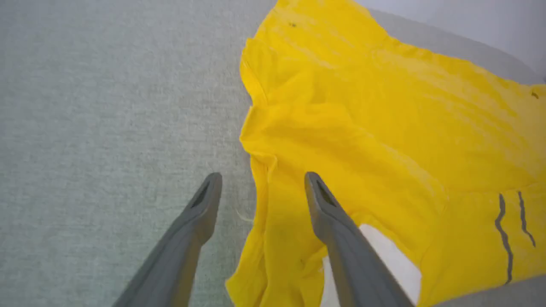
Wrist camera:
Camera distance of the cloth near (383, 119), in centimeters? 18.4 centimeters.
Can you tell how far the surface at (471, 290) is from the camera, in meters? 0.137 meters.
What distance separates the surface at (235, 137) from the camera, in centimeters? 14.9 centimeters.
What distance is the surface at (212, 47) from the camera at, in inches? 7.4 inches.
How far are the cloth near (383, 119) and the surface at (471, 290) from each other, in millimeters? 139 millimeters.
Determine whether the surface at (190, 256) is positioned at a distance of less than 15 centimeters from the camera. Yes.
